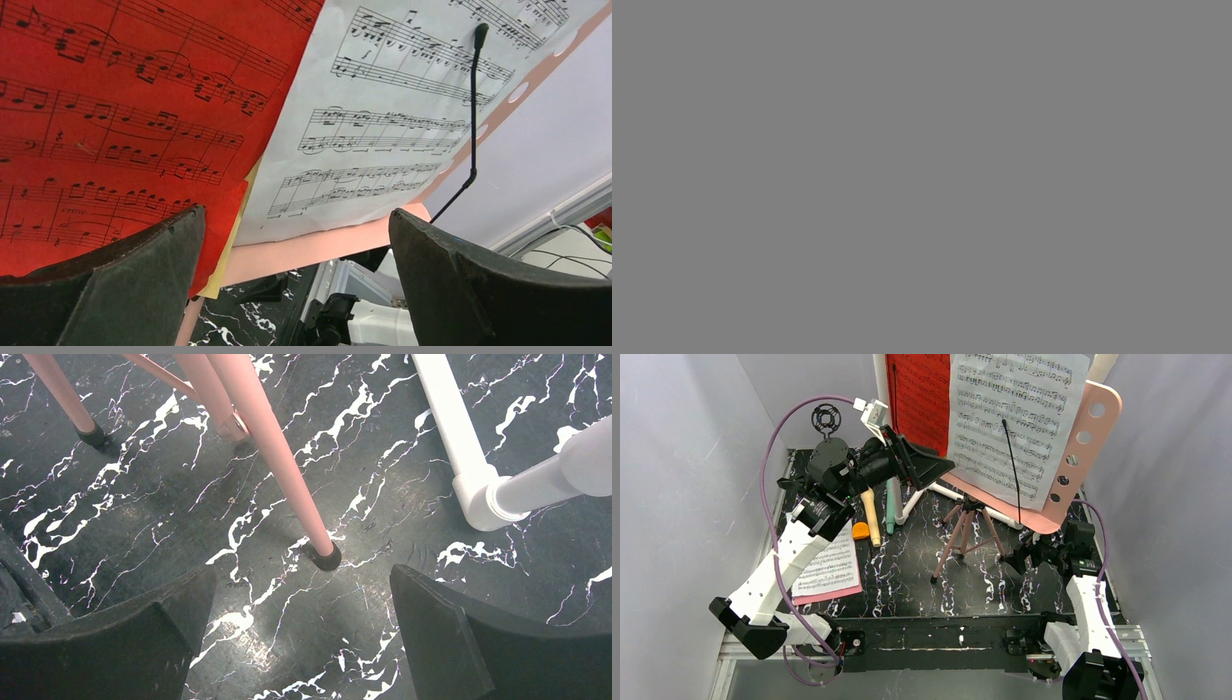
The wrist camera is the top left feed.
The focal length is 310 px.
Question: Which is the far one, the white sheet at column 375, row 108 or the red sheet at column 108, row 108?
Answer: The white sheet.

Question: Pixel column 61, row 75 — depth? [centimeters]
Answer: Somewhere near 8.9 centimeters.

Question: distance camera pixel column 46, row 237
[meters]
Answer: About 0.125 meters from the camera.

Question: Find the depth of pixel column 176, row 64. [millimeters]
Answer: Its depth is about 102 millimeters.

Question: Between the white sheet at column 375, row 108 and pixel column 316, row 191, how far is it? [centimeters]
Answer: About 6.1 centimeters.

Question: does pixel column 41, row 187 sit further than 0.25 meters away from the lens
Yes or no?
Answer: no

